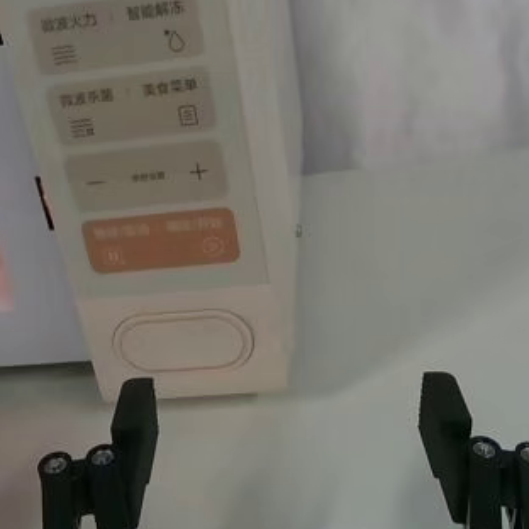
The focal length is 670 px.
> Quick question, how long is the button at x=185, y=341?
0.057m
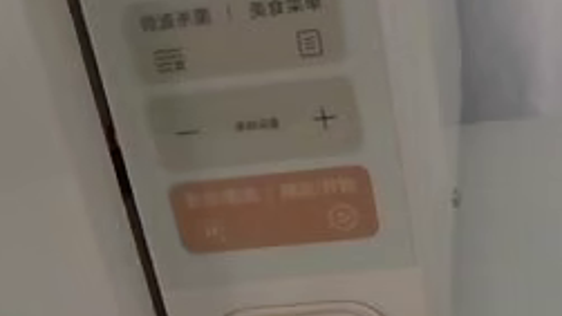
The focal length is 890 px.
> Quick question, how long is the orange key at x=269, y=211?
0.058m
